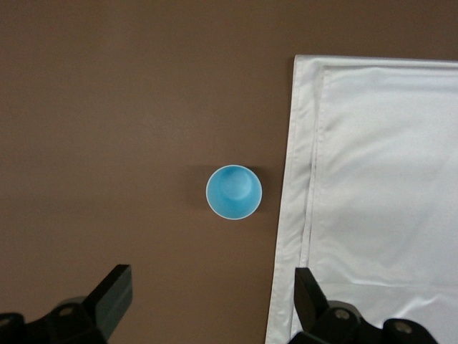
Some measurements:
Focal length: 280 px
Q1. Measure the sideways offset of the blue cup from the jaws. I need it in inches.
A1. Right 0.6 inches.

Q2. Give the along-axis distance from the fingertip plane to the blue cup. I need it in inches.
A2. Around 11.8 inches.

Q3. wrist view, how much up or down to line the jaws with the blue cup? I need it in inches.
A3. Up 0.5 inches.

